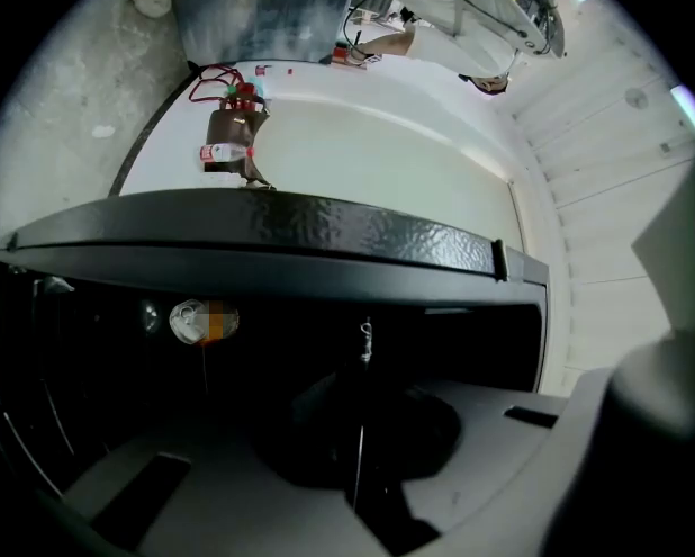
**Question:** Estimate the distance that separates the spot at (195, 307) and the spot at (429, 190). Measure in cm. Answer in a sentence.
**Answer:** The estimated distance from the spot at (429, 190) to the spot at (195, 307) is 112.4cm.

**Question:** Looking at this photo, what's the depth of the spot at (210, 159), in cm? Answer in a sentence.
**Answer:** The distance between the lens and the spot at (210, 159) is 42.7cm.

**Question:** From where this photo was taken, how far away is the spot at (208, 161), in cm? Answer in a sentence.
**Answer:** The distance between the lens and the spot at (208, 161) is 43.9cm.

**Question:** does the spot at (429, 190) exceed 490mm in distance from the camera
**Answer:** yes

